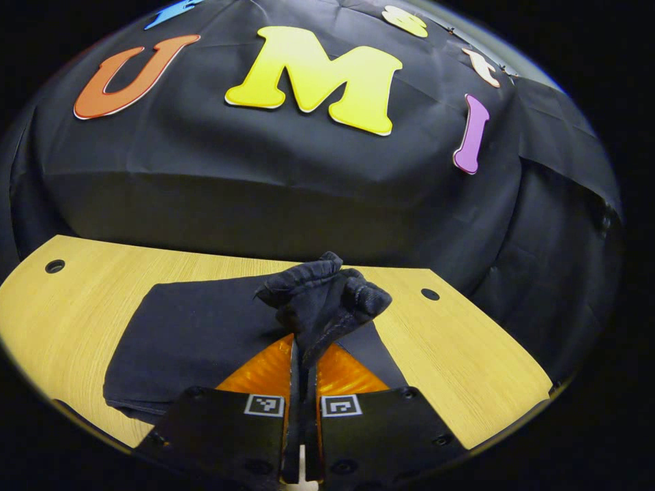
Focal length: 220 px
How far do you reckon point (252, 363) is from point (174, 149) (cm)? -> Roughly 40.0 centimetres
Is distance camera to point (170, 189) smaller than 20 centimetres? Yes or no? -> No
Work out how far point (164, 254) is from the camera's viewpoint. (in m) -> Roughly 0.354 metres
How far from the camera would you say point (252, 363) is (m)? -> Roughly 0.095 metres
